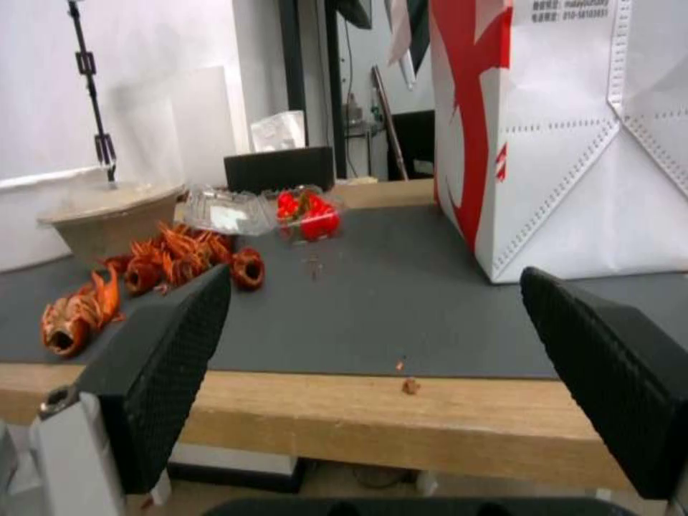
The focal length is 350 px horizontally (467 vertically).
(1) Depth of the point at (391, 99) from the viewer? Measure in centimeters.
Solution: About 272.0 cm
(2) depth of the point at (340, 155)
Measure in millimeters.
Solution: About 1427 mm
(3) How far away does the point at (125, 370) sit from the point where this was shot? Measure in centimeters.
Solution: About 7.1 cm
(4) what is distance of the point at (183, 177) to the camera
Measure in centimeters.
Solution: About 91.2 cm
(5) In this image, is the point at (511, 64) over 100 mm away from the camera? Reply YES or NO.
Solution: YES
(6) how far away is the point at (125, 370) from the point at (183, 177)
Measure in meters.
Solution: About 0.941 m
